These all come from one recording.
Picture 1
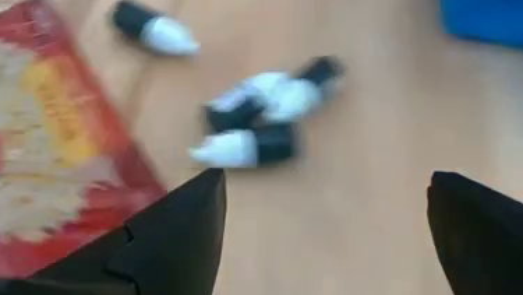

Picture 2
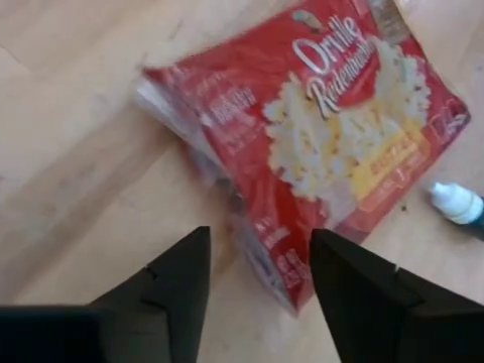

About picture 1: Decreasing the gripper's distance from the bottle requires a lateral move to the left.
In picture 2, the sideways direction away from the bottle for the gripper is left.
